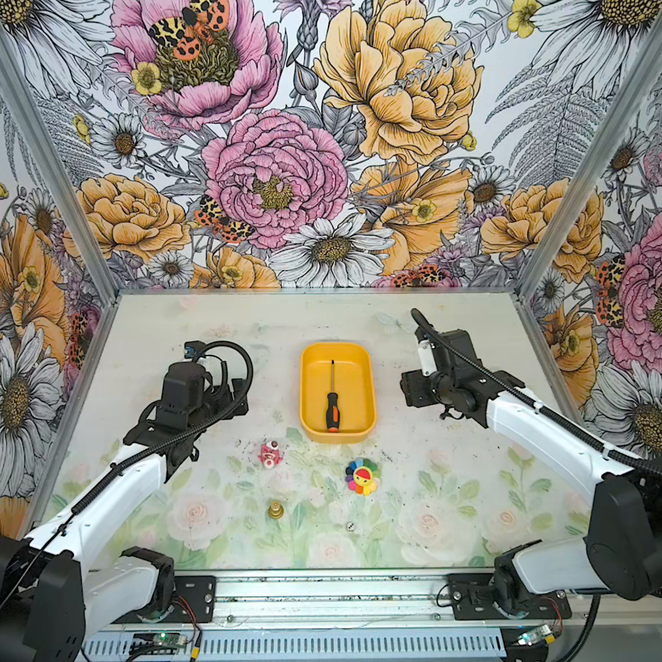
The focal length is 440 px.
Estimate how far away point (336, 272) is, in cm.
123.6
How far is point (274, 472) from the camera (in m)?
0.901
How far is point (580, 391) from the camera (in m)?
1.044
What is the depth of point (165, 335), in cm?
113.5
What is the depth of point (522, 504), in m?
0.861
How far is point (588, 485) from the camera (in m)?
0.474
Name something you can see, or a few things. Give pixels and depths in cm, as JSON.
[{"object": "small pink toy", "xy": [270, 456], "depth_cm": 88.0}, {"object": "multicolour round toy", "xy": [362, 475], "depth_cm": 88.0}]
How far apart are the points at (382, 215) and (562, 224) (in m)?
0.448
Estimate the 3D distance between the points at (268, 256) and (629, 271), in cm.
82.2
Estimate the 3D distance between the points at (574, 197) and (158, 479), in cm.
107.6
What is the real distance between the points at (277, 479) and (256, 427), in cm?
13.0
